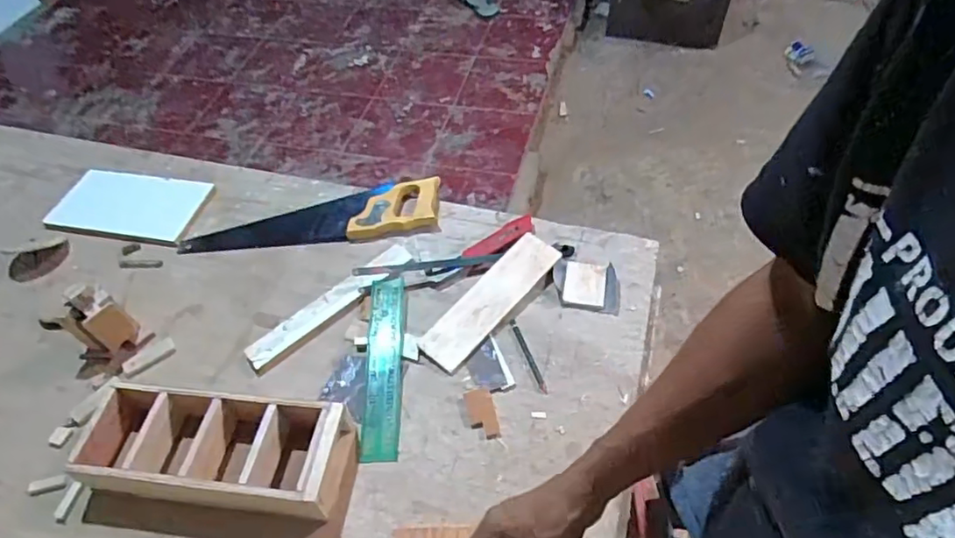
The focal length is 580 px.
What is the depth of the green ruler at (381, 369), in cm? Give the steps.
Endpoints: (391, 275), (378, 462)
Actual size ≈ 24.1 cm
Size in the image = √((391 − 378)² + (462 − 275)²) = 187 px
Distance = focal length × actual size ÷ size in the image = 580 × 24.1 ÷ 187 = 74.7 cm
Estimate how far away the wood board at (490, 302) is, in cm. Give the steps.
Endpoints: (432, 360), (548, 243)
Actual size ≈ 22.3 cm
Size in the image = √((548 − 432)² + (360 − 243)²) = 165 px
Distance = focal length × actual size ÷ size in the image = 580 × 22.3 ÷ 165 = 78.4 cm
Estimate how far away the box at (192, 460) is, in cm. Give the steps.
Endpoints: (83, 430), (347, 463)
Actual size ≈ 30.2 cm
Size in the image = √((347 − 83)² + (463 − 430)²) = 266 px
Distance = focal length × actual size ÷ size in the image = 580 × 30.2 ÷ 266 = 65.8 cm
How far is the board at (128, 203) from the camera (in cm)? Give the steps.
Endpoints: (43, 223), (213, 185)
Actual size ≈ 28.9 cm
Size in the image = √((213 − 43)² + (223 − 185)²) = 174 px
Distance = focal length × actual size ÷ size in the image = 580 × 28.9 ÷ 174 = 96.3 cm
